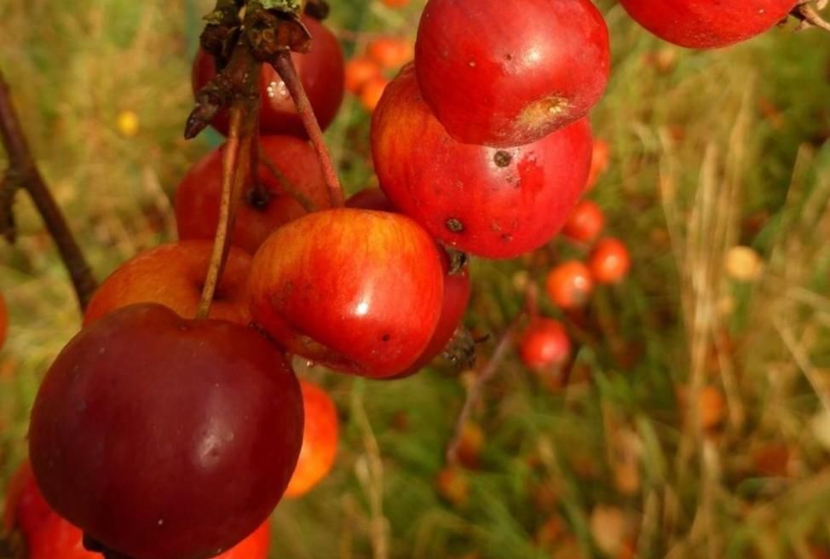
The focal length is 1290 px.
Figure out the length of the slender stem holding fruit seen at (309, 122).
1.1 in
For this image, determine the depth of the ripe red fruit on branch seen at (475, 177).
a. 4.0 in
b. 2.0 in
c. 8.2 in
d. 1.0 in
c.
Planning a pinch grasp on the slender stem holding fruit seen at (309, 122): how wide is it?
0.1 in
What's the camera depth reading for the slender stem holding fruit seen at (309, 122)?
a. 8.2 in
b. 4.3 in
a.
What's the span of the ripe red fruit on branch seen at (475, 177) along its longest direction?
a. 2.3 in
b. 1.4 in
b.
